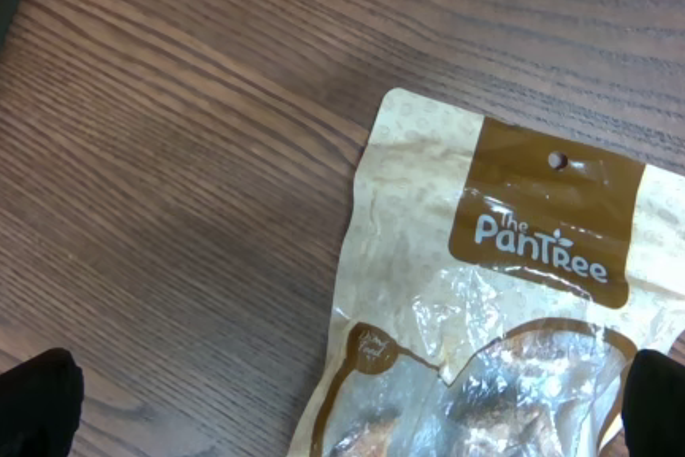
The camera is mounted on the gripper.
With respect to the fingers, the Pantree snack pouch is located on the right.
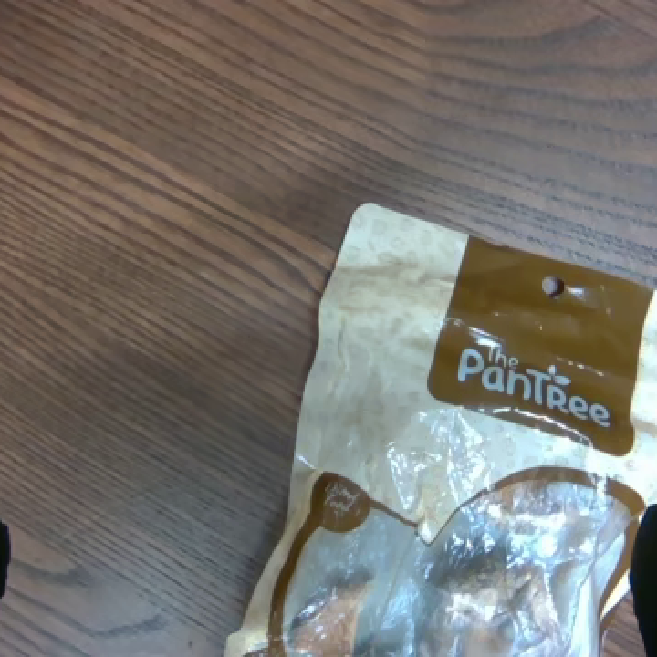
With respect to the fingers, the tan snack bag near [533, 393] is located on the right.
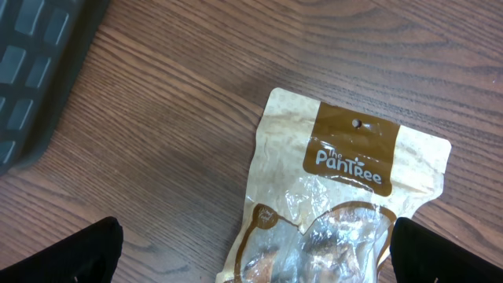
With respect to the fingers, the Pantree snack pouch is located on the right.
